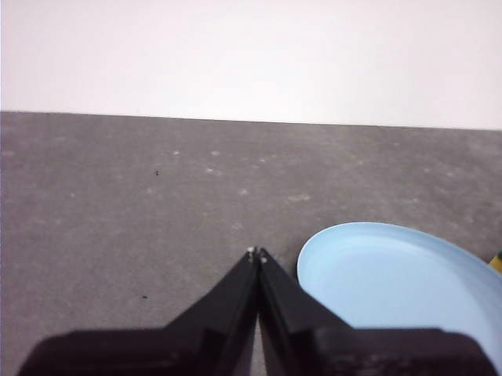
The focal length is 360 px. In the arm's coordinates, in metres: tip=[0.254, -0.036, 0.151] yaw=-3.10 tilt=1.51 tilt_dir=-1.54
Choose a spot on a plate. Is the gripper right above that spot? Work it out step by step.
Plate: pixel (385, 279)
Spot straight below the gripper: below the image
Gap right in the image: about 0.140 m
Gap up in the image: about 0.170 m
Image right, in the arm's axes = (cos(yaw), sin(yaw)) = (cos(-3.10), sin(-3.10)) = (-0.999, -0.042)
Image up, in the arm's axes = (-sin(yaw), cos(yaw)) = (0.042, -0.999)
Move = gap right * image right + gap up * image up = 0.140 * (-0.999, -0.042) + 0.170 * (0.042, -0.999) = (-0.133, -0.176) m
Target = tip + move = (0.254, -0.036) + (-0.133, -0.176) = (0.121, -0.212) m
Length of the move = sqrt((-0.133)^2 + (-0.176)^2) = 0.221 m
Lined up (within 0.02 m)? 0.221 >= 0.02, so no
